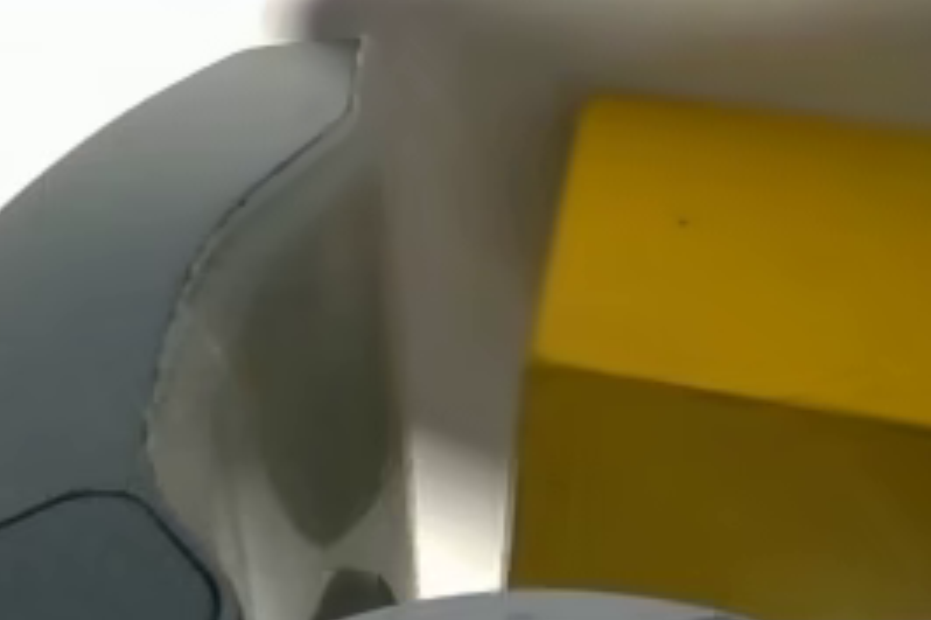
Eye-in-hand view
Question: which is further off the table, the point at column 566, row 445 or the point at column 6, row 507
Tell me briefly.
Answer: It's the point at column 6, row 507.

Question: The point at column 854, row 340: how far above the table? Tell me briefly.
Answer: Its height is 0.031 metres.

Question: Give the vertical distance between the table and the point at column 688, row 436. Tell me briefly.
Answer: Its height is 0.039 metres.

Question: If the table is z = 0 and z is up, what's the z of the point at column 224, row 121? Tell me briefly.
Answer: Its height is 0.037 metres.

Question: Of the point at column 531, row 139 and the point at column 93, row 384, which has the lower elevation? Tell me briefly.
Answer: The point at column 531, row 139 is lower.

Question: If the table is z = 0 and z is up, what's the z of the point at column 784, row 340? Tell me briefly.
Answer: Its height is 0.032 metres.

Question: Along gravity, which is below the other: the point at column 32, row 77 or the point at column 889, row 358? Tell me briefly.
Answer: It's the point at column 32, row 77.

